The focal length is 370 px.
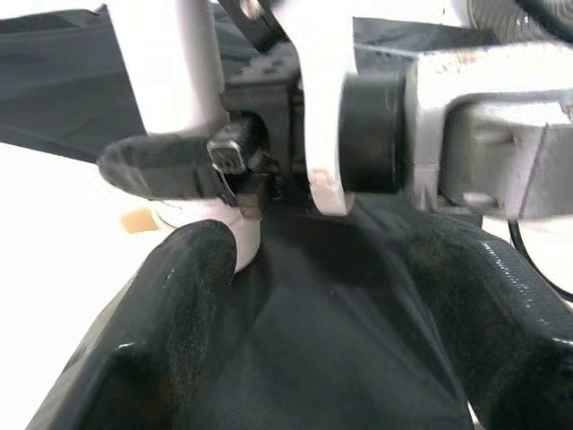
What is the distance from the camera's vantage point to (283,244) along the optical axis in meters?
0.198

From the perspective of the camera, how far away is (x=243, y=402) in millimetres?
139

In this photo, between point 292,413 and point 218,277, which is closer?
point 218,277

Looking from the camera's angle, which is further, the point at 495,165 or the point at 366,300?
the point at 366,300

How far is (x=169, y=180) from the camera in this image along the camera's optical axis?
13.5 cm

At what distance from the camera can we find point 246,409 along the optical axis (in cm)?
13.7

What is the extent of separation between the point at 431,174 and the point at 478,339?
53 millimetres

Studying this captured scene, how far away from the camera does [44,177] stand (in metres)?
0.223

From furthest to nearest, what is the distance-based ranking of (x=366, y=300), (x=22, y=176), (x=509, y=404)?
(x=22, y=176)
(x=366, y=300)
(x=509, y=404)

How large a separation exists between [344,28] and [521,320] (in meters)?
0.084

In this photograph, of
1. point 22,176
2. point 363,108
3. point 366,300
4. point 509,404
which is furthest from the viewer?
point 22,176

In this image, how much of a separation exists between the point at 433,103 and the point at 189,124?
98mm

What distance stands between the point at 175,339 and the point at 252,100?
0.262 feet

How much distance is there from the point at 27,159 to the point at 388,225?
0.237 meters

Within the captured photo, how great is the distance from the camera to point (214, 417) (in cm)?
13.6

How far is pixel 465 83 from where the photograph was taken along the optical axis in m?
0.094

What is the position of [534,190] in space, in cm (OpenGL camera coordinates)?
(6.2, 0.6, -9.0)

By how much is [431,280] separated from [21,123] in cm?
33.2

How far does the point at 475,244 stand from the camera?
0.072 m

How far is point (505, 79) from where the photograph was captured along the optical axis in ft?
0.294

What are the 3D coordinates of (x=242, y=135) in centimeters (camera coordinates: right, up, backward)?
(-1.5, 2.5, -11.5)

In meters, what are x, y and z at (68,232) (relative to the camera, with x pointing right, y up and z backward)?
(-0.115, -0.010, -0.186)
